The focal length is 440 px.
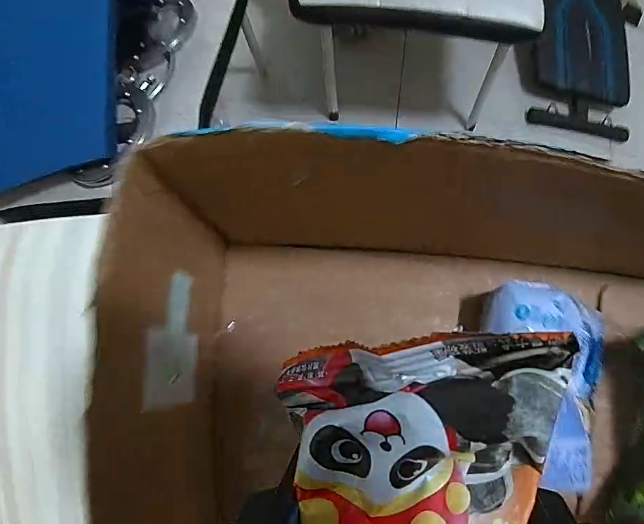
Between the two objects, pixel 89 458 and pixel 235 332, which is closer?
pixel 89 458

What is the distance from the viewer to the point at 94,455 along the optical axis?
10.5 centimetres

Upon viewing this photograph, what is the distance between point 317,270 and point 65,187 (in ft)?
1.796

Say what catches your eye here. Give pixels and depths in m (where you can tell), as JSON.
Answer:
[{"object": "open cardboard box", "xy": [154, 312], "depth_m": 0.143}, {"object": "blue board", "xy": [34, 44]}, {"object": "orange panda-print packet", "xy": [415, 474], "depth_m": 0.077}, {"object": "weight bench", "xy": [587, 15], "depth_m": 0.869}]

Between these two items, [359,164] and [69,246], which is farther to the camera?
[69,246]

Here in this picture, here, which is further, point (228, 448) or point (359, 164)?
point (228, 448)

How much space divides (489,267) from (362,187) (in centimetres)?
10.1

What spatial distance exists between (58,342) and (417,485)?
9.47 inches

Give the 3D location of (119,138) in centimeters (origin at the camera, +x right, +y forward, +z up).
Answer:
(-29.9, 56.9, 18.8)

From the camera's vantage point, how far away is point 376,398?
91 mm

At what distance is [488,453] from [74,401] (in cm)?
24.1

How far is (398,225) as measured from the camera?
0.174m

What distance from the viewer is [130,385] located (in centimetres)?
12.7

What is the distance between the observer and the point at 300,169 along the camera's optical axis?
0.431 feet

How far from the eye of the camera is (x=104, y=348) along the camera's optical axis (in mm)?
115

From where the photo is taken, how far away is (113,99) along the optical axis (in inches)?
21.44

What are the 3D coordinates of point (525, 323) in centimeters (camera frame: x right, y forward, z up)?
(8.3, 16.2, -2.3)

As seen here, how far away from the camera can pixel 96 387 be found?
0.360 feet
